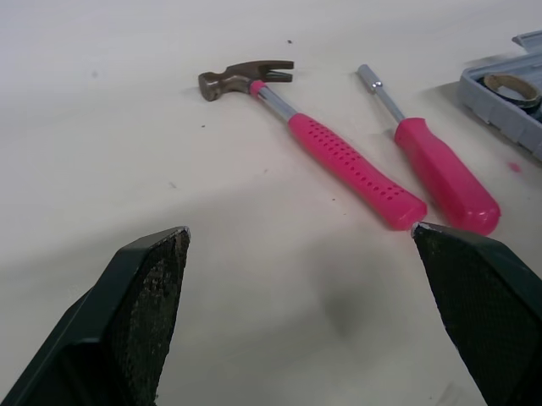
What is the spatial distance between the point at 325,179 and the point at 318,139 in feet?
0.081

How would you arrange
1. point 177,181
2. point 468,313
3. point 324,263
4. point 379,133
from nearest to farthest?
point 468,313
point 324,263
point 177,181
point 379,133

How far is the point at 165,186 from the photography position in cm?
16.5

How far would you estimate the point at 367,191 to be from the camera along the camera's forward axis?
161 millimetres

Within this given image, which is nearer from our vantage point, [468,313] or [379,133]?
[468,313]

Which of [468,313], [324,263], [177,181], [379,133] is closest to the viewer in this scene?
[468,313]

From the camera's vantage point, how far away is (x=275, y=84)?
23.4 cm

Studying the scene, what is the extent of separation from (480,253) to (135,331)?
0.074m

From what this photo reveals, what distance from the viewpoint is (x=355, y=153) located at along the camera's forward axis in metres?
0.175

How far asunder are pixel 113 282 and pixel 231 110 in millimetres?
165

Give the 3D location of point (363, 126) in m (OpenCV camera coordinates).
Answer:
(0.056, -0.048, 0.205)

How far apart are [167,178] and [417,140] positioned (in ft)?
0.448

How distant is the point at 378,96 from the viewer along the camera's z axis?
227 millimetres

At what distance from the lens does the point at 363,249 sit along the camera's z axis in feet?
0.474

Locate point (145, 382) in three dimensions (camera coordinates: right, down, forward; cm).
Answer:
(-2.6, 3.6, 6.7)

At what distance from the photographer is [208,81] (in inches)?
8.51

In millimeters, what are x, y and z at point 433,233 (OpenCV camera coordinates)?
(43, 8, 90)

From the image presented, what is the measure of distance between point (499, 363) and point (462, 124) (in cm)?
18.8

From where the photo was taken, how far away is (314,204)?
160 mm

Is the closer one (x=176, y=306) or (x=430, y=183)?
(x=176, y=306)

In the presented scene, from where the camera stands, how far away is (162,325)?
7.8cm

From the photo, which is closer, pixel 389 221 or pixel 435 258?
pixel 435 258

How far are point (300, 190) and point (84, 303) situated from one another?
0.391 ft
